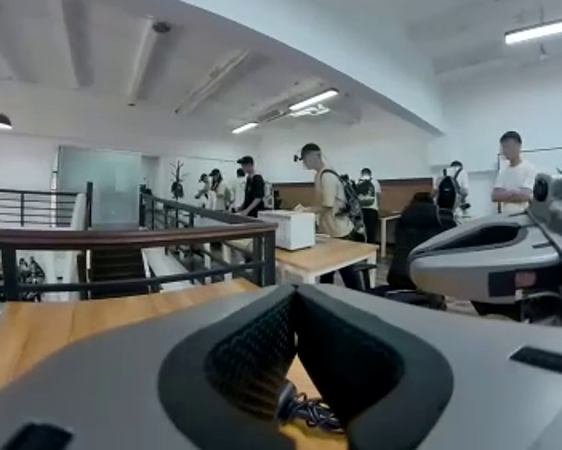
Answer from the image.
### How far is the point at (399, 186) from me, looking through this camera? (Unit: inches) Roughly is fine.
Estimated at 171 inches.

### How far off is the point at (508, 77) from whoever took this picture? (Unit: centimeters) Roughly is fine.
248 centimeters, roughly.

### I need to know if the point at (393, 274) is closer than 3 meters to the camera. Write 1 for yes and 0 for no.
1

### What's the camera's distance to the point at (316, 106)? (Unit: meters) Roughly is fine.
Approximately 4.19 meters.

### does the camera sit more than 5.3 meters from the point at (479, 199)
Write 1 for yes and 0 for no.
0

